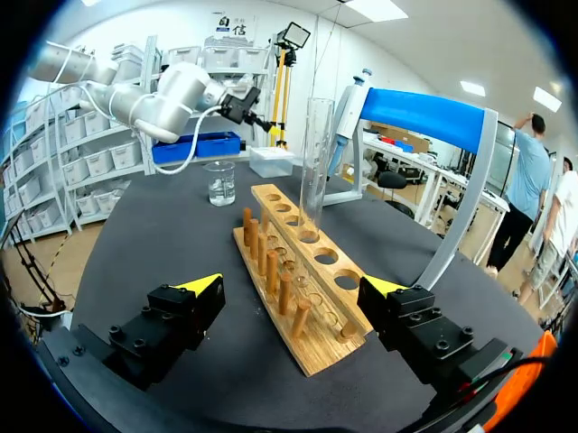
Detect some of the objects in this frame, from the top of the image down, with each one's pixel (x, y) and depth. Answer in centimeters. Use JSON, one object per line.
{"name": "white storage bin", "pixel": [253, 59], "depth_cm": 133.0}
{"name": "blue plastic bin", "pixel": [228, 142], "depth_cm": 158.2}
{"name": "cardboard box", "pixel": [420, 145], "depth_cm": 269.2}
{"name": "white storage bin", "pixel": [267, 161], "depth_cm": 52.5}
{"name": "glass beaker", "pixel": [221, 180], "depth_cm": 36.5}
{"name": "black chair", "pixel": [393, 180], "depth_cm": 139.9}

